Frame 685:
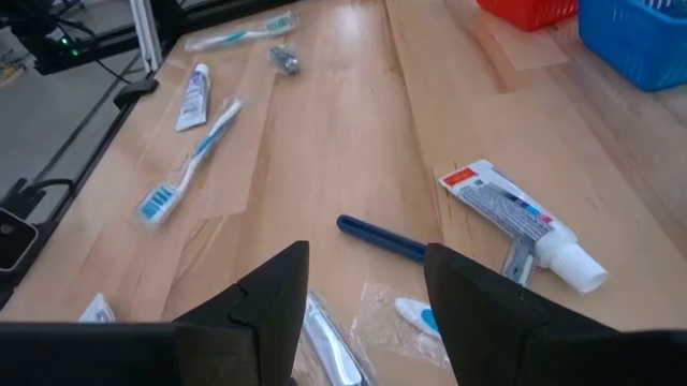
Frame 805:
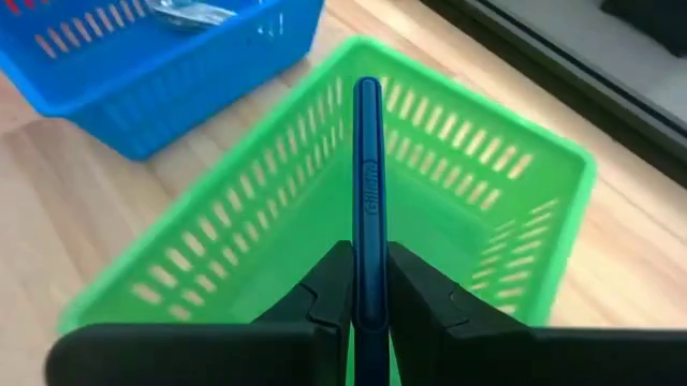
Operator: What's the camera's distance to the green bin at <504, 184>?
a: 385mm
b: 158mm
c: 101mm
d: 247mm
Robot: b
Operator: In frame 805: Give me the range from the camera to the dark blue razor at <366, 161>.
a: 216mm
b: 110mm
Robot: b
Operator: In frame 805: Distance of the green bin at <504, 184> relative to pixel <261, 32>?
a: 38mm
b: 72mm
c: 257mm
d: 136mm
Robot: d
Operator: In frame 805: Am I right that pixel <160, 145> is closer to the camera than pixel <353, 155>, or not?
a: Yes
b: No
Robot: b
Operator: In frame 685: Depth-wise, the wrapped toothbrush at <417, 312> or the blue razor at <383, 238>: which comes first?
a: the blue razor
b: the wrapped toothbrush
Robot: b
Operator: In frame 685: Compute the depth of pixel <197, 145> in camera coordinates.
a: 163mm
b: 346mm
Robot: b
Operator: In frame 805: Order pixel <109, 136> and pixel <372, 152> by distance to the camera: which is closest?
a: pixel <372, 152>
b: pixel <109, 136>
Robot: a
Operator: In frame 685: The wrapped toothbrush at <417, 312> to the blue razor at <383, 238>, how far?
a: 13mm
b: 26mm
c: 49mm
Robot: c
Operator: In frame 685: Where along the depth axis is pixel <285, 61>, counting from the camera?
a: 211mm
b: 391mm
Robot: b
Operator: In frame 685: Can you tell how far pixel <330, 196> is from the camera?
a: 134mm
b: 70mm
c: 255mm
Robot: c
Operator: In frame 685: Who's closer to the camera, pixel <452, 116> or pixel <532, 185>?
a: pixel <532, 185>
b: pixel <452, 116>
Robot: a
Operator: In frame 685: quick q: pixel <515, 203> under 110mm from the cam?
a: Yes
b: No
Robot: b
